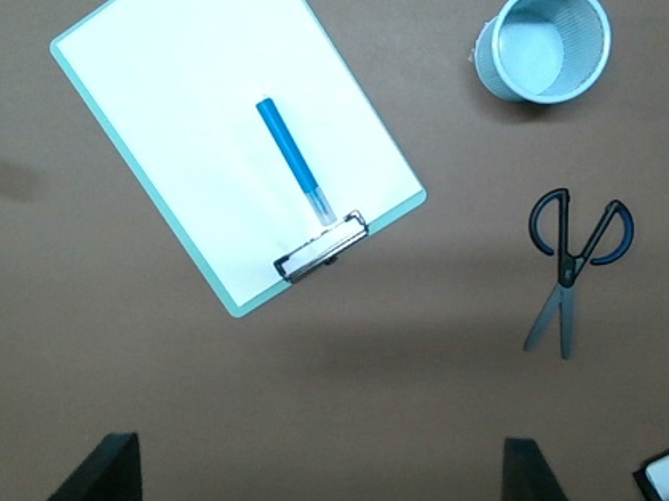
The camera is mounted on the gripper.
camera range to the surface at (x=615, y=126) = 55.0 centimetres.
blue marker visible = Yes.
white clipboard visible = Yes.
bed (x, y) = Bed not visible.
